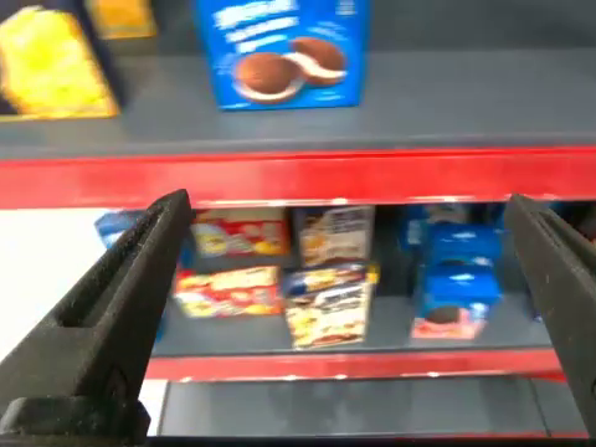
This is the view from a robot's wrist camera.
pixel column 75, row 22 depth value: 9.9 inches.
nearer the camera, pixel column 320, row 344 or pixel column 329, row 22: Pixel column 329, row 22.
pixel column 214, row 191 depth value: 11.3 inches.
pixel column 589, row 292 z-depth: 3.3 inches.
farther target (pixel column 435, row 390, pixel column 370, row 96): Pixel column 435, row 390.
Euclidean distance pixel column 75, row 22 to pixel column 589, row 292: 11.5 inches.
